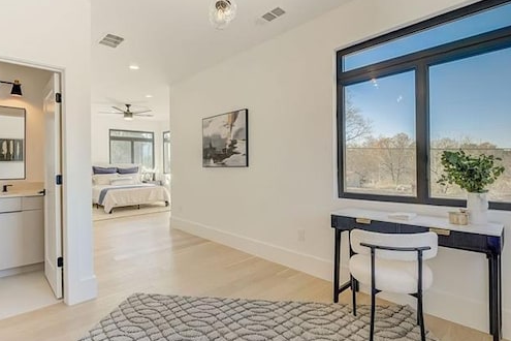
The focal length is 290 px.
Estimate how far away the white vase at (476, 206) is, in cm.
202.3
